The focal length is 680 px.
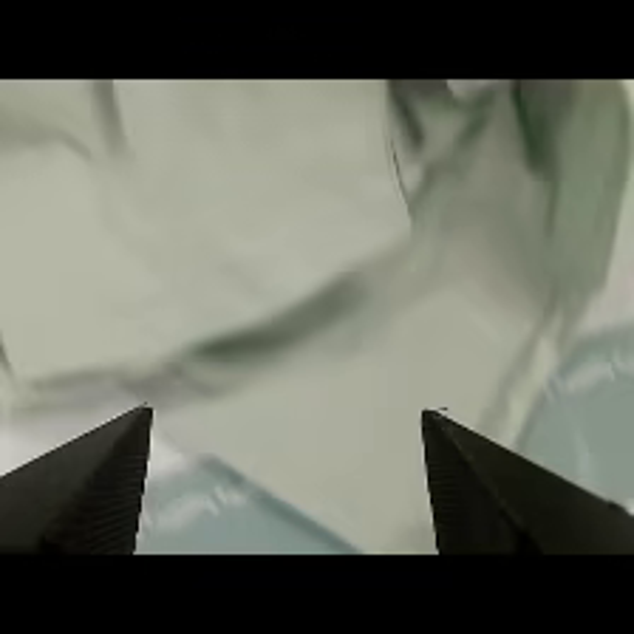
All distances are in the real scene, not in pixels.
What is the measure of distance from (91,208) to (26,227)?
0.092ft

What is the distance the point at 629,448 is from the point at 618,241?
10.6cm

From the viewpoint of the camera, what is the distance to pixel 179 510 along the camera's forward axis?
31.0 centimetres

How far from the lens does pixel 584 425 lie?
344mm

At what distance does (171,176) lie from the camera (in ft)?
0.959

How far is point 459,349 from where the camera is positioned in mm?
328

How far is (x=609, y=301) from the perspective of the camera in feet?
1.118

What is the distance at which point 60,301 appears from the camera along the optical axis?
0.292 m

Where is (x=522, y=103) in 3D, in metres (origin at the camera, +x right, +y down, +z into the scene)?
(0.108, -0.107, 0.323)

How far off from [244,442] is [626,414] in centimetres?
19.6

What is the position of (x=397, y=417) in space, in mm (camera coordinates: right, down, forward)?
(49, 43, 325)

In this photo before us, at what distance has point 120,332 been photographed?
0.298m

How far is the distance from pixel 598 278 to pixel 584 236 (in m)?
0.023

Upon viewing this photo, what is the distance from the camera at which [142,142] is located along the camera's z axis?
292 mm

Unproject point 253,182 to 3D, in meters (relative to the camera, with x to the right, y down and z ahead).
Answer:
(-0.019, -0.064, 0.298)

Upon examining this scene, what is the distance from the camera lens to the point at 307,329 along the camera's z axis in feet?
1.028

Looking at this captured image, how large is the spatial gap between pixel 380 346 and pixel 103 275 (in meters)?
0.130

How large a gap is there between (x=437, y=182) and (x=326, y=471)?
145mm
